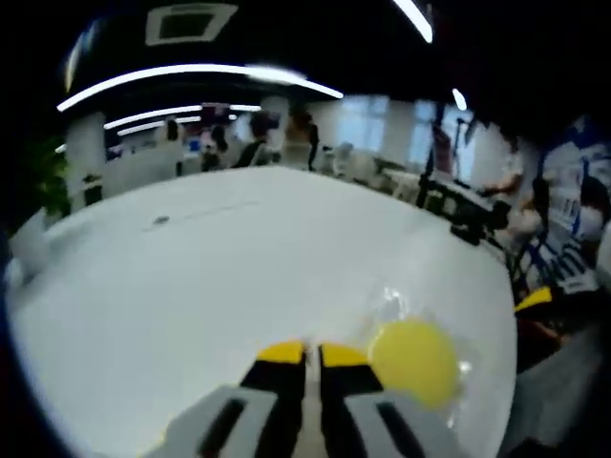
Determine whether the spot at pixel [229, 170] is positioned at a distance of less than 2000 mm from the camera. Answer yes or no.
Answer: Yes.
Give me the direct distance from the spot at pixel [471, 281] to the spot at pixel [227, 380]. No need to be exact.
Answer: 354 mm.
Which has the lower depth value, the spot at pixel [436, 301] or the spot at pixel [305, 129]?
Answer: The spot at pixel [436, 301].
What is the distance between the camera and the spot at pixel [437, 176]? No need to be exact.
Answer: 608 mm.
